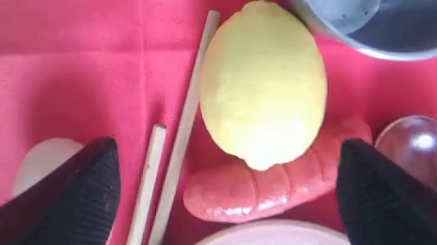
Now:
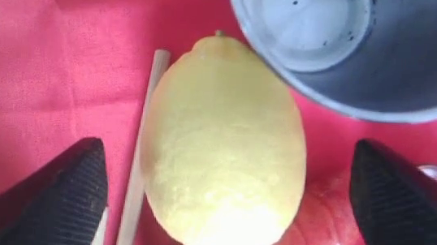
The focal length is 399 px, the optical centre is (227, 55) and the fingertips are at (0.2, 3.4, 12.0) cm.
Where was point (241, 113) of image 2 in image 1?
[281, 56]
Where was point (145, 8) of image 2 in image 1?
out of view
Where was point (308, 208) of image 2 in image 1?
[323, 140]
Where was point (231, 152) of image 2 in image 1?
[273, 83]
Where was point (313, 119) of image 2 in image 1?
[333, 70]
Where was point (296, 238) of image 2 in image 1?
[313, 160]
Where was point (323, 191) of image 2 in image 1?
[336, 129]
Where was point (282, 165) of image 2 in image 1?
[308, 96]
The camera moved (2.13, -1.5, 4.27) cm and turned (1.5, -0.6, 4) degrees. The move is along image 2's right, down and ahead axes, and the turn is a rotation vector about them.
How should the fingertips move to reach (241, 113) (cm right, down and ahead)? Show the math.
Same point in image 1: (281, 56)
Lens distortion: small
With the camera's turn undone = (281, 56) rotated by (-1.5, 0.6, -4) degrees = (286, 63)
Shift in y = 63 - 113 = -50 px
Pixels from centre = 63 - 55 = 8 px
Depth = (focal length * move down - pixels from centre * move ahead) / shift = (399 * (-1.5) - 8 * 4.27) / (-50) = (-598.5 - 34.16) / (-50) = -632.66 / (-50) = 12.7 cm
Right of the camera = (x - centre x) * depth / focal length = (241 - 227) * 12.7 / 399 = 0.4 cm
Down from the camera = (y - centre y) * depth / focal length = (113 - 55) * 12.7 / 399 = 1.8 cm
Offset = (right, down, depth) - fingertips = (0.4, 1.8, 12.7) - (0.2, 3.4, 12.0) = (0.2, -1.6, 0.7) cm
Between the fingers? maybe
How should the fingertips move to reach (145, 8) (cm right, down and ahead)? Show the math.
Same point in image 1: out of view, so can't triangulate
Depth ~ 16.6 cm
Right of the camera = (x - centre x) * depth / focal length = (145 - 227) * 16.6 / 399 = -3.4 cm
Down from the camera = (y - centre y) * depth / focal length = (8 - 55) * 16.6 / 399 = -2.0 cm
Offset = (right, down, depth) - fingertips = (-3.4, -2.0, 16.6) - (0.2, 3.4, 12.0) = (-3.6, -5.4, 4.6) cm
Between the fingers? no
